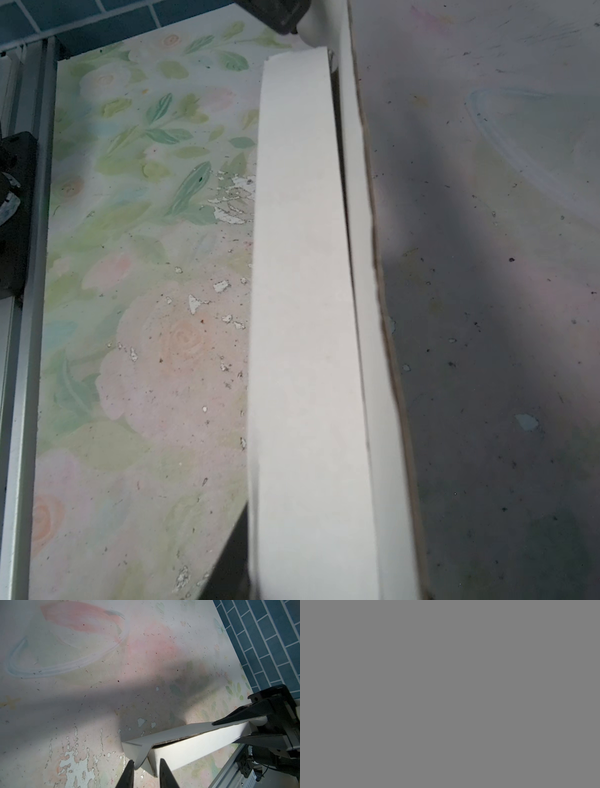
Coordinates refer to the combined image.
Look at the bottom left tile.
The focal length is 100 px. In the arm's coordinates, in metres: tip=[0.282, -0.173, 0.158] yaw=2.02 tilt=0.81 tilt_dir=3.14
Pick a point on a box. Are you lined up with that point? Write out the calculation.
Box: pixel (194, 746)
Spot straight below the gripper: (140, 760)
Offset right in the image ≈ 0.066 m
Offset up in the image ≈ 0.009 m
Image right, in the arm's axes = (cos(yaw), sin(yaw)) = (cos(2.02), sin(2.02)) = (-0.434, 0.901)
Image up, in the arm's axes = (-sin(yaw), cos(yaw)) = (-0.901, -0.434)
Move = offset right · image right + offset up · image up = 0.066 · (-0.434, 0.901) + 0.009 · (-0.901, -0.434) = (-0.037, 0.056) m
Goal = tip + move = (0.282, -0.173) + (-0.037, 0.056) = (0.245, -0.117) m
Length of the move = √((-0.037)² + 0.056²) = 0.067 m
Lined up (within 0.02 m)? 0.067 ≥ 0.02, so no
